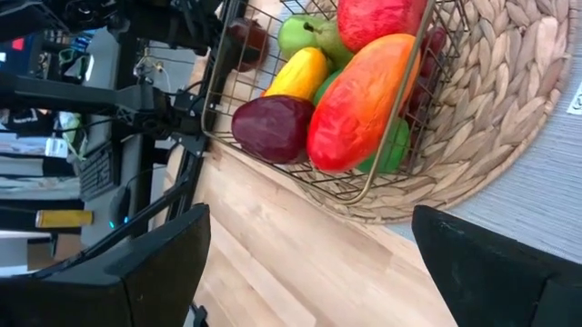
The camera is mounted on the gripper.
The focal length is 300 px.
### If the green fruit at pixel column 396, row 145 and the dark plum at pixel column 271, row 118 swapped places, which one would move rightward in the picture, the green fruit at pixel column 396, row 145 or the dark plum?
The dark plum.

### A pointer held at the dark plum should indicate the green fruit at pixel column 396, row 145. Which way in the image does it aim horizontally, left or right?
Right.

